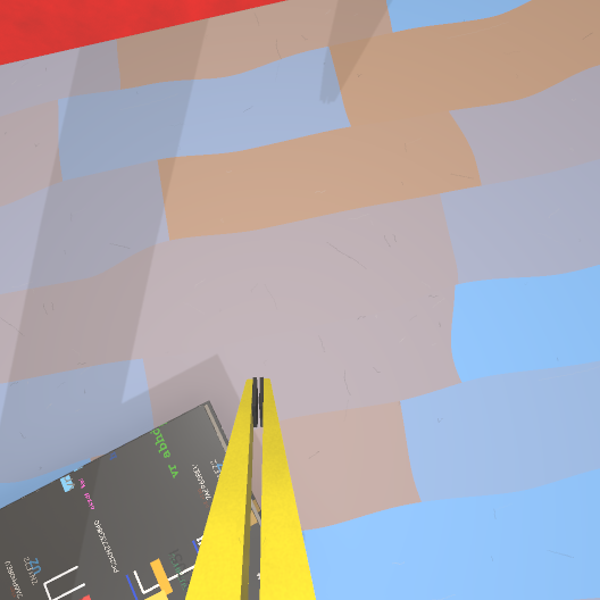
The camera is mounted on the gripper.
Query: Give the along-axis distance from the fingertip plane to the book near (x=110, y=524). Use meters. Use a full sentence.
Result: The book near (x=110, y=524) lies ahead of the gripper tips, along the gripper axis, by 0.010 meters.
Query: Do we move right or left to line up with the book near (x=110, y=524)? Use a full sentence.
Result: Horizontally, the book near (x=110, y=524) is offset from the gripper to the left.
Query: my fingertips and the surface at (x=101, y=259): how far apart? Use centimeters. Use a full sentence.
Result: The surface at (x=101, y=259) is located 15.8 centimeters from the end effector's fingertips.
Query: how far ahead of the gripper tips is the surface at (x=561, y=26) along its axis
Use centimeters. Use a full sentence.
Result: Along where the gripper points, the separation between its tips and the surface at (x=561, y=26) is 18.5 centimeters.
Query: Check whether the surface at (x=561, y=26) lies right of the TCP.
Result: yep
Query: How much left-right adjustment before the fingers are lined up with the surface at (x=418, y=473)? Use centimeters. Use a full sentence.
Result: Laterally, the surface at (x=418, y=473) lies away from the gripper tips by 9.0 centimeters to the right.
